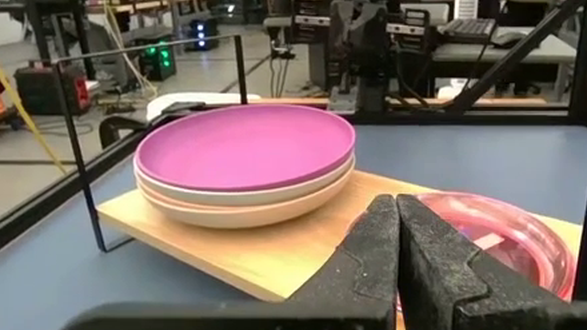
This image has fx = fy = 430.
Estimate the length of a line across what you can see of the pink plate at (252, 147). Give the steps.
True size ≈ 19.4 cm
Edge pixels: (138, 148), (352, 148)
Size in the image = 352 - 138 = 214 px
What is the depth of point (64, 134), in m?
3.23
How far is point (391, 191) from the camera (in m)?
0.42
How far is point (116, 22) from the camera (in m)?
4.38
